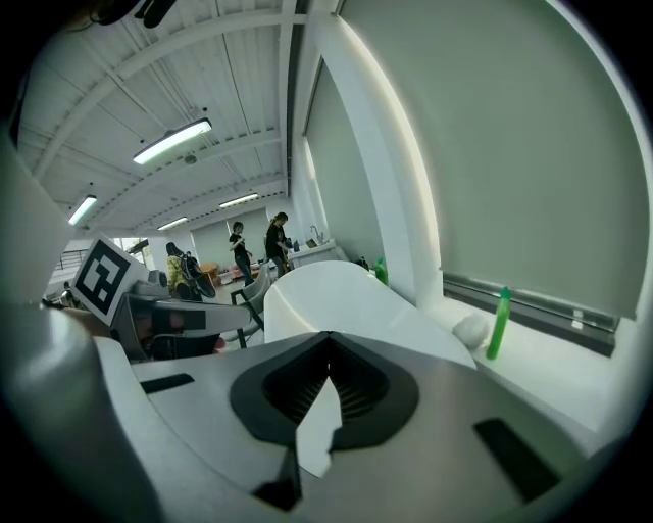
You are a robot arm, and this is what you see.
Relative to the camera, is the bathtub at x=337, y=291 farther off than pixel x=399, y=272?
Yep.
